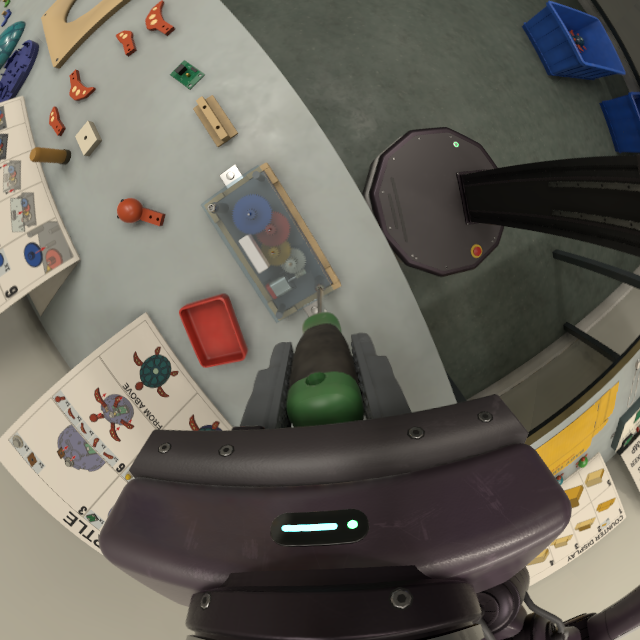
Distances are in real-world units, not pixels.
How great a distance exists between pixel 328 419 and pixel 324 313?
94 mm

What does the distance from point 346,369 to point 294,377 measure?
0.02m

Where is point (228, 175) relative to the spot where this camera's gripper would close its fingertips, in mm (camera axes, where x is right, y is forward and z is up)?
(-109, 124, 188)

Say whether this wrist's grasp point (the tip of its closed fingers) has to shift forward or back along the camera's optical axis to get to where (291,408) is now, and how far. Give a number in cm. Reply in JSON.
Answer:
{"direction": "back", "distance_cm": 5.5}

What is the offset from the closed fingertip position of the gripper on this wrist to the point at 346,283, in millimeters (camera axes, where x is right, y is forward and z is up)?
(31, 180, 64)

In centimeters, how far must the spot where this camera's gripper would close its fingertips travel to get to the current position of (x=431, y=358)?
27.5

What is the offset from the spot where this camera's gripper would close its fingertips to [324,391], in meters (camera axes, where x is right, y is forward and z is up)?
(0.000, -0.058, -0.008)

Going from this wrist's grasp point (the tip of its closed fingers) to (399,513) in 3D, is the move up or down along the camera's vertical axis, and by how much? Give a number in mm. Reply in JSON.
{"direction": "down", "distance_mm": 19}

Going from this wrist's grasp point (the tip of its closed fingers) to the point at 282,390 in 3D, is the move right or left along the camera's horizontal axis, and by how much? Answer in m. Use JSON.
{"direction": "left", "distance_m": 0.018}

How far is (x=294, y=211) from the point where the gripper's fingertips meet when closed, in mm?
205

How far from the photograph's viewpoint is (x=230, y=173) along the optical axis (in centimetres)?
28.6

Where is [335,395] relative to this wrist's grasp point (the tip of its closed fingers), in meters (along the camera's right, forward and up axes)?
(0.004, -0.059, -0.010)

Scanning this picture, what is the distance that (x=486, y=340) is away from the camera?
4.157 feet

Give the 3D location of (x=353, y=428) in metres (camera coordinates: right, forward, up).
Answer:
(0.009, 0.071, -0.029)

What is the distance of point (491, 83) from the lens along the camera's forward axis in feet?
2.61

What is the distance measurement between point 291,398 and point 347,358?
0.04 meters

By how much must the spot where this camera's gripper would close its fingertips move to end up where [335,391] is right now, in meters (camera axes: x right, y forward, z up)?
(0.004, -0.058, -0.008)

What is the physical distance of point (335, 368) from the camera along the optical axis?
11.7 cm

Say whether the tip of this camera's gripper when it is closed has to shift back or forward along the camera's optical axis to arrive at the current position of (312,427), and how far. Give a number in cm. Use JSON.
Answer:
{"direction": "back", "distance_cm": 8.9}

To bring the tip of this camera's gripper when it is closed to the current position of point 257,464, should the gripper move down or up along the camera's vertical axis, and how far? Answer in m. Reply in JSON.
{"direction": "down", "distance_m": 0.017}
